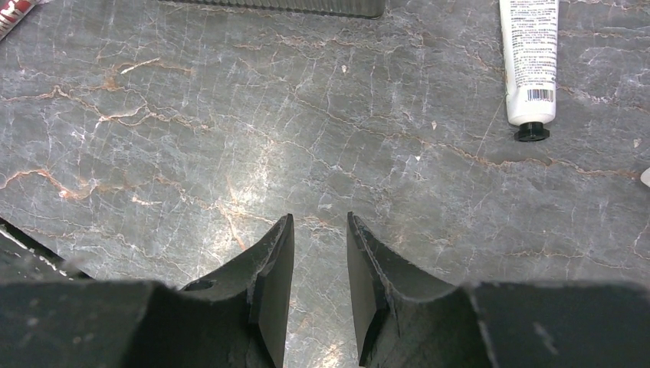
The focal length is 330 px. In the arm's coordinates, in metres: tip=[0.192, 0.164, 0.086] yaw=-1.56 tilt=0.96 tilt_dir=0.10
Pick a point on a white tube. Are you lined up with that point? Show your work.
White tube: at (529, 15)
Going straight down, the gripper lands at: (335, 217)
Offset right in the picture ≈ 0.123 m
Offset up in the picture ≈ 0.127 m
Picture right, in the arm's axes = (cos(yaw), sin(yaw)) = (cos(-1.56), sin(-1.56)) = (0.011, -1.000)
Picture up, in the arm's axes = (-sin(yaw), cos(yaw)) = (1.000, 0.011)
Move = offset right × picture right + offset up × picture up = 0.123 × (0.011, -1.000) + 0.127 × (1.000, 0.011) = (0.128, -0.122) m
New position = tip + move = (0.192, 0.164) + (0.128, -0.122) = (0.320, 0.042) m
Distance to move = √(0.128² + (-0.122)²) = 0.177 m
Lined up (within 0.02 m)? 0.177 ≥ 0.02, so no
